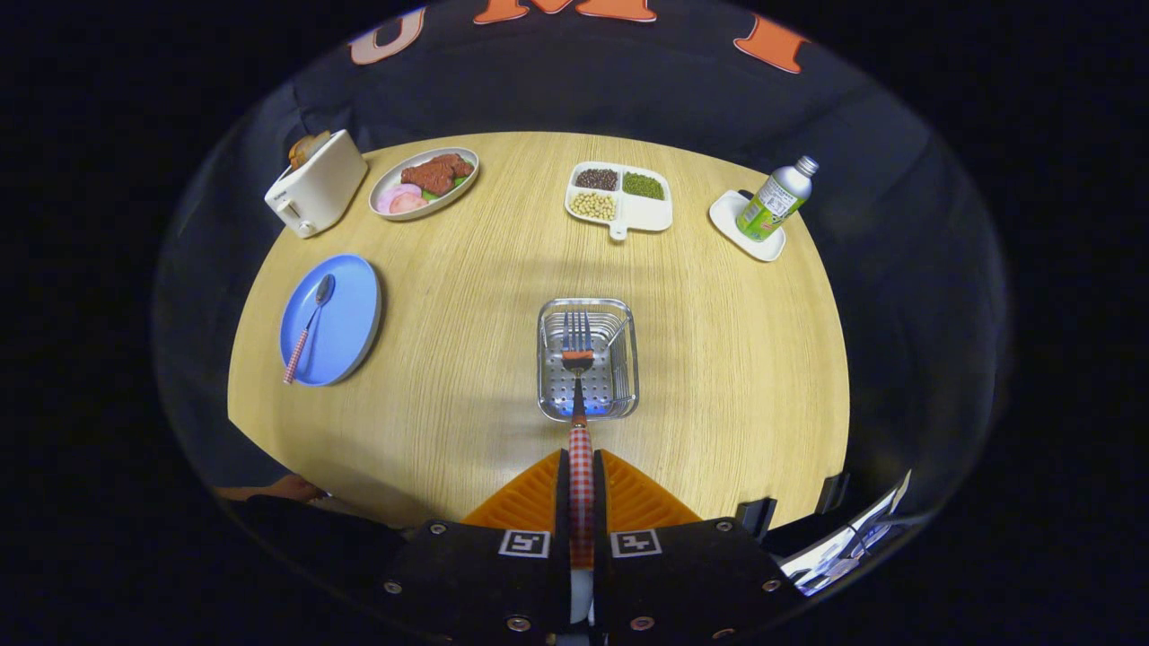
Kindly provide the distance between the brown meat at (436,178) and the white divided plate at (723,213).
The white divided plate at (723,213) lies at a distance from the brown meat at (436,178) of about 47.4 cm.

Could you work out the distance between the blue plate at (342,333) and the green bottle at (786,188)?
The segment joining the blue plate at (342,333) and the green bottle at (786,188) has a length of 63.0 cm.

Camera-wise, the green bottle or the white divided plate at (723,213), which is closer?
Comparing the green bottle and the white divided plate at (723,213), the smaller distance from the camera belongs to the green bottle.

